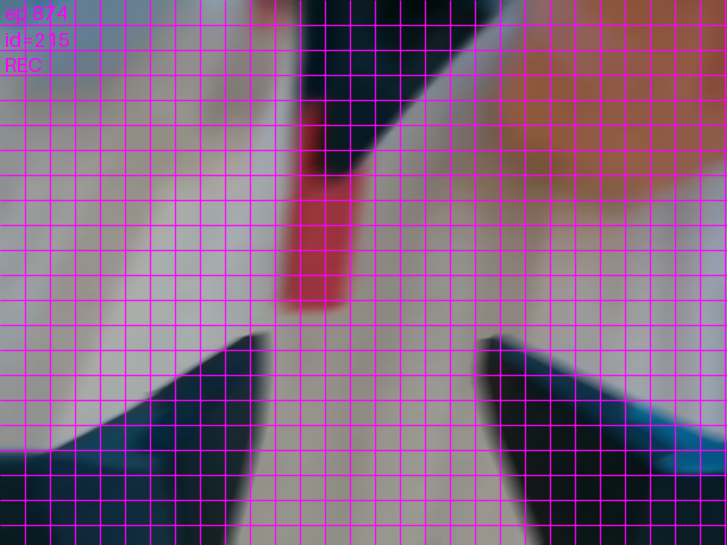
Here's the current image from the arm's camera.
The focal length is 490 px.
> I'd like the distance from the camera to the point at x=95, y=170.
35.5 cm
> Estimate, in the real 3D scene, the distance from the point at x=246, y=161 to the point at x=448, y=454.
26.1 cm
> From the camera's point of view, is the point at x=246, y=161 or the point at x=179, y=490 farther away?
The point at x=246, y=161
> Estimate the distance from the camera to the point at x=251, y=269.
35.0 cm
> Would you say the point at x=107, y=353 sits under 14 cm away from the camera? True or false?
False
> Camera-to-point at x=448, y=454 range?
33.2 cm
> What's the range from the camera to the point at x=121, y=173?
35.8 cm
